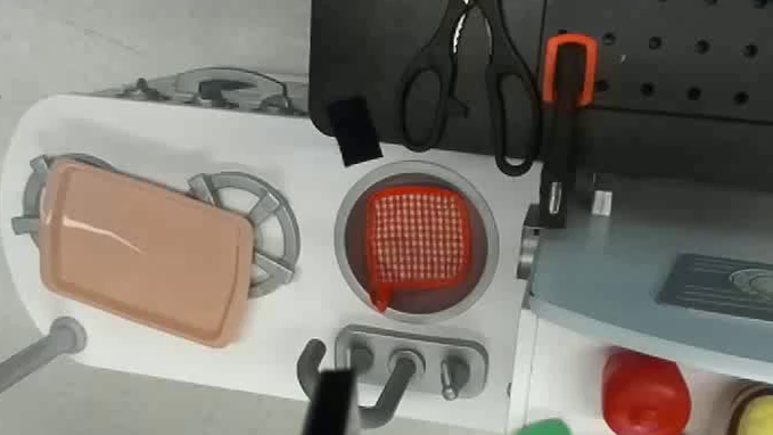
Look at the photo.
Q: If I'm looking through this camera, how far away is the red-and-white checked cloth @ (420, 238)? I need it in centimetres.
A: 85.0 cm.
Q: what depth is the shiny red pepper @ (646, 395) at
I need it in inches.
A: 14.4 in.
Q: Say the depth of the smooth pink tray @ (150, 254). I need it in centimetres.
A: 85.3 cm.
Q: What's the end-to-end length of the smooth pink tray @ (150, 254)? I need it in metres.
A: 0.227 m.
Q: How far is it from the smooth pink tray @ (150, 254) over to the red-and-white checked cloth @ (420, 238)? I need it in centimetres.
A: 27.6 cm.
